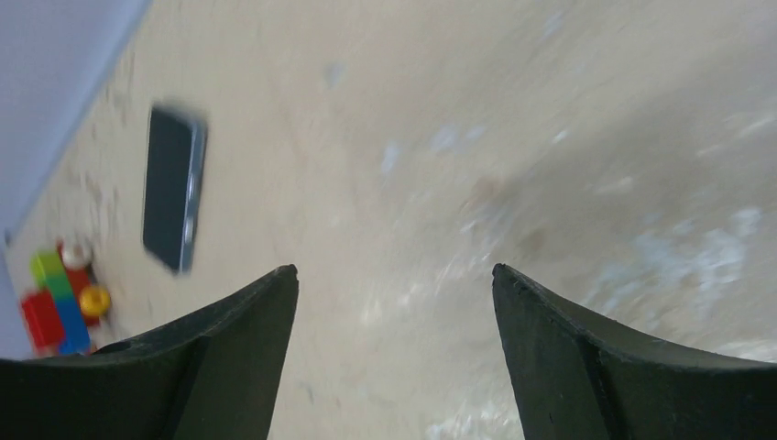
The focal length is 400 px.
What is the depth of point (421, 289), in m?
0.239
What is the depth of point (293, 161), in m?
0.283
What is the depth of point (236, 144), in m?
0.314
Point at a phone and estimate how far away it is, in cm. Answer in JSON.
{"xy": [176, 127], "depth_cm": 33.7}
